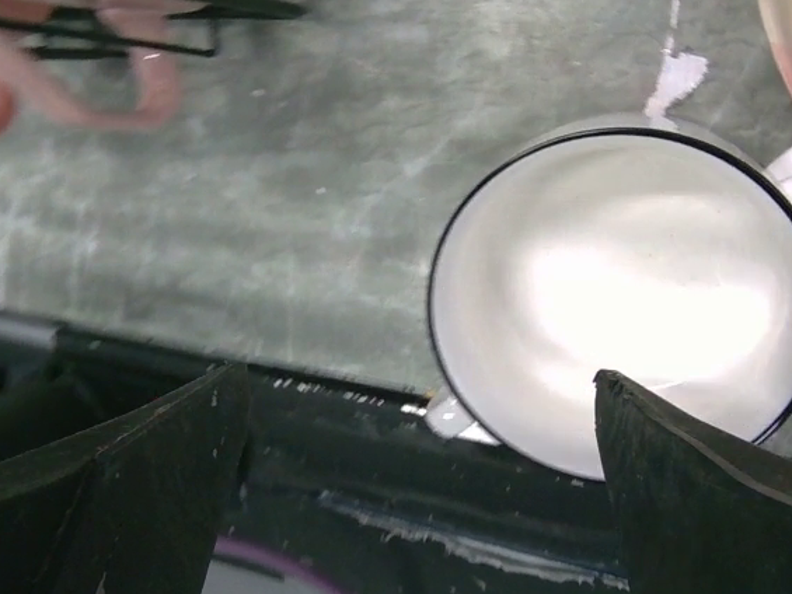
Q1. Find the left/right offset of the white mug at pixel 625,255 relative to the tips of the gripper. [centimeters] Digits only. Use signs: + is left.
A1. -7.0

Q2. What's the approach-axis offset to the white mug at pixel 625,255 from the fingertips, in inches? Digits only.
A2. 2.7

